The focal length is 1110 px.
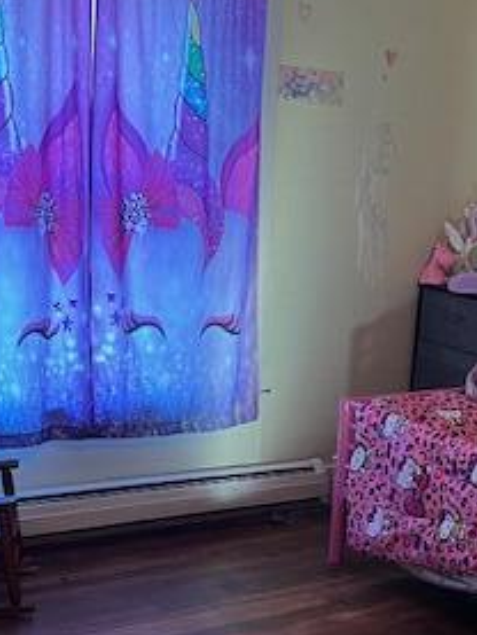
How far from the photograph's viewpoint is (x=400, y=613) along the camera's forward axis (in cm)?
364

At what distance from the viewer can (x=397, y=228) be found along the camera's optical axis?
4.71 meters

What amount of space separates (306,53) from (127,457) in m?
1.70

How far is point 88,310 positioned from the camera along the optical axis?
401cm

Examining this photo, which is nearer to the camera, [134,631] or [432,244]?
[134,631]

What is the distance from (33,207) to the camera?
386 cm

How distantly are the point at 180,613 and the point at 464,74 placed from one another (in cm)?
256

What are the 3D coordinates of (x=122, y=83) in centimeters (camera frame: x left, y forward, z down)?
(39, 397, -80)

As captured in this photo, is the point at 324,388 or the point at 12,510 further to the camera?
the point at 324,388

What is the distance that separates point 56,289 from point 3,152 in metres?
0.49

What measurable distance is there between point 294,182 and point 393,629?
5.99ft

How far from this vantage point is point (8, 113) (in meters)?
3.78

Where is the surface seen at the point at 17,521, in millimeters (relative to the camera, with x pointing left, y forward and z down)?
(716, 3641, 665)

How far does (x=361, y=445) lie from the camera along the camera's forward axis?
3.88 metres

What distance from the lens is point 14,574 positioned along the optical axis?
11.5 ft

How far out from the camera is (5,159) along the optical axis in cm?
380

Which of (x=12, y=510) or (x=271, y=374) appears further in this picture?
(x=271, y=374)

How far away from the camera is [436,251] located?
4740 millimetres

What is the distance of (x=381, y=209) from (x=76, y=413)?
155cm

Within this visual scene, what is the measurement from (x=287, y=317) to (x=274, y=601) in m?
1.29

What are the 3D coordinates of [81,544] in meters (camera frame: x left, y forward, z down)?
(0.58, 4.13, 0.84)
